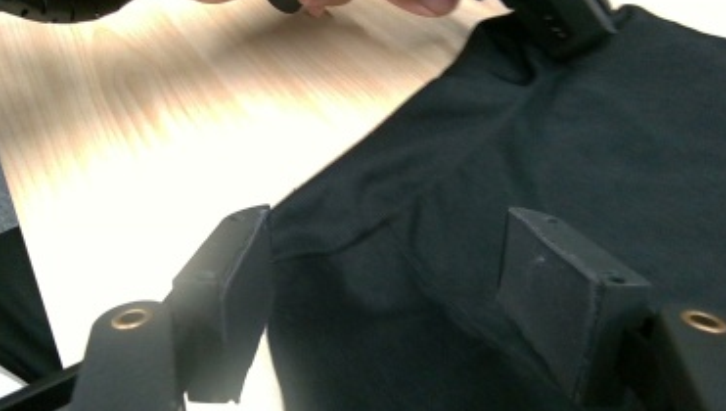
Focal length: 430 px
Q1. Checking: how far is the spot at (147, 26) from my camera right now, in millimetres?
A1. Approximately 235 mm.

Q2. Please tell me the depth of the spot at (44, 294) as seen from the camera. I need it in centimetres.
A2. About 15.3 cm from the camera.

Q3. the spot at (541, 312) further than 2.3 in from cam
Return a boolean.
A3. true

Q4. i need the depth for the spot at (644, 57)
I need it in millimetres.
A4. Around 176 mm.

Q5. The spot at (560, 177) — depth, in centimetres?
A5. It's roughly 15.5 cm from the lens.

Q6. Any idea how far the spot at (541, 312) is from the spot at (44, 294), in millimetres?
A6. Around 169 mm.

